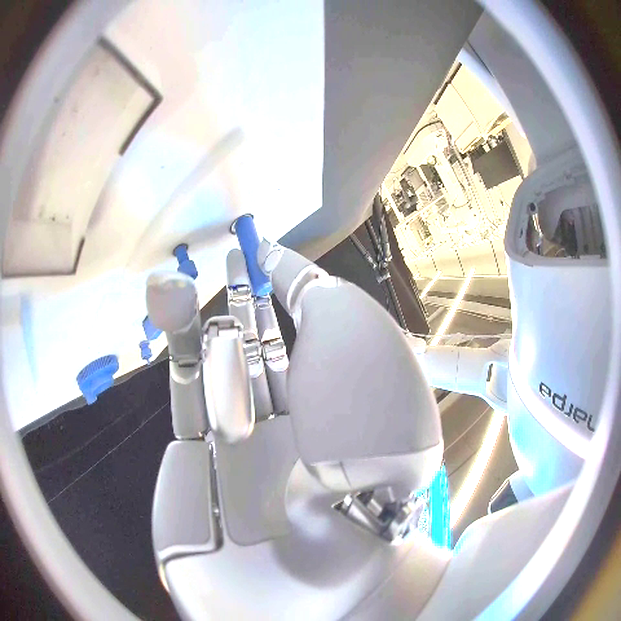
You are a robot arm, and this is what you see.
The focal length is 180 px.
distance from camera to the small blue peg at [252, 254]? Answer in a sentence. The small blue peg at [252, 254] is at a depth of 12 cm.
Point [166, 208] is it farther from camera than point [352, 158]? No.
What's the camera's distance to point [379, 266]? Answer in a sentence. The estimated depth of point [379, 266] from the camera is 65 cm.
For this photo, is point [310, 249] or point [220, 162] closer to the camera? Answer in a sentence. Of point [310, 249] and point [220, 162], the lower depth value goes to point [220, 162].
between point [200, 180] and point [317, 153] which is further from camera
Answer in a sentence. Between point [200, 180] and point [317, 153], the one lying at greater depth is point [317, 153].
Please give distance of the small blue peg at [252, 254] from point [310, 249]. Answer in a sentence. As the crow flies, the small blue peg at [252, 254] to point [310, 249] is 29 cm.
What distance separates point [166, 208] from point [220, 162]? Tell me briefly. The estimated distance from point [220, 162] to point [166, 208] is 3 cm.
